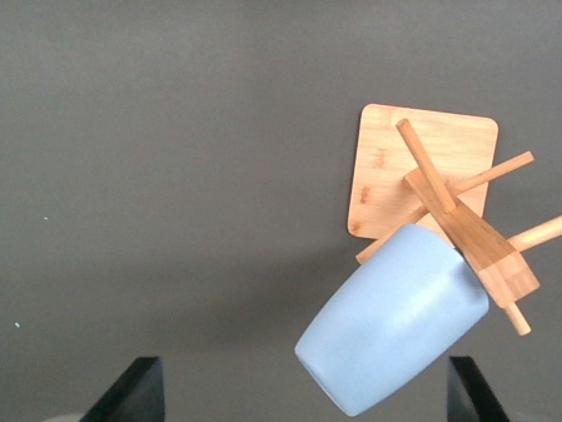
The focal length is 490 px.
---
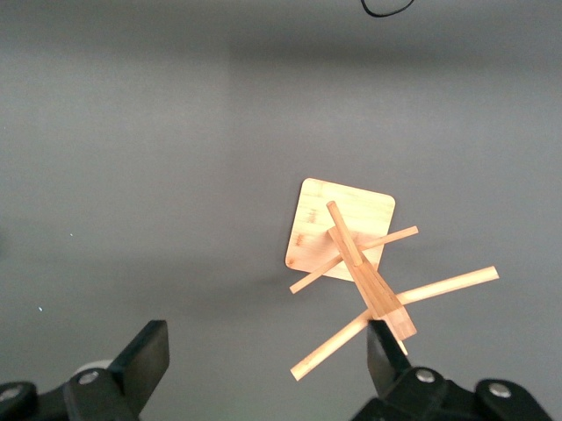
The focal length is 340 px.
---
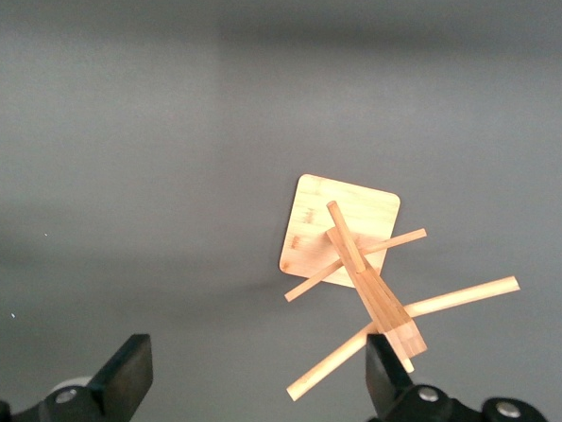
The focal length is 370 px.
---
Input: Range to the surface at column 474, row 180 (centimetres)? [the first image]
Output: Roughly 43.3 centimetres
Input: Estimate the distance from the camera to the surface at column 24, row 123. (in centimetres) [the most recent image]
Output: Roughly 55.9 centimetres
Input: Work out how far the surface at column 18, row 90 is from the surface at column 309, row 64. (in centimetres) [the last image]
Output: Roughly 44.6 centimetres
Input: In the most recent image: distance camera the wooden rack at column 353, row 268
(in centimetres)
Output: Roughly 37.4 centimetres
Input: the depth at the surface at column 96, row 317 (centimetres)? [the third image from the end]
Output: Roughly 66.8 centimetres
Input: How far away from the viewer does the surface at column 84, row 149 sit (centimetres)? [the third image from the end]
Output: Roughly 62.0 centimetres
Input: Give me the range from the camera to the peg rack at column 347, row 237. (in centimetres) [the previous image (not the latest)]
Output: Roughly 34.9 centimetres
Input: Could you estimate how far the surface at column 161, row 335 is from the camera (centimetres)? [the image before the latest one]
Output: Roughly 14.4 centimetres
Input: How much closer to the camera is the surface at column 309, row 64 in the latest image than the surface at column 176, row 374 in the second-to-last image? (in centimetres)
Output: 9.1 centimetres
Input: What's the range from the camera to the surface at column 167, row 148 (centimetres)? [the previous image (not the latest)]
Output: Roughly 57.7 centimetres
